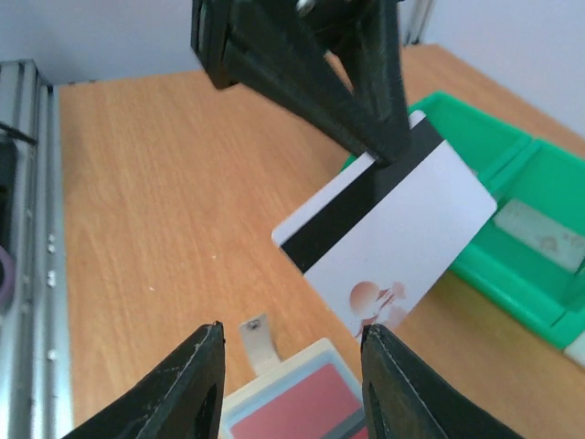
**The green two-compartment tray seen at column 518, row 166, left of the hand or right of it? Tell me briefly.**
The green two-compartment tray seen at column 518, row 166? right.

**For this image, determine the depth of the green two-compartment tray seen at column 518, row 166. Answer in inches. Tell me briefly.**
Somewhere near 13.4 in.

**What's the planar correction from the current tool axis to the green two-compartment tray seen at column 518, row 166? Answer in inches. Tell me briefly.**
The gripper should go 8.5 in right and 1.3 in down.

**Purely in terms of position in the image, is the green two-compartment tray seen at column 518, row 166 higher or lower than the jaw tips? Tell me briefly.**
The green two-compartment tray seen at column 518, row 166 is higher in the image.

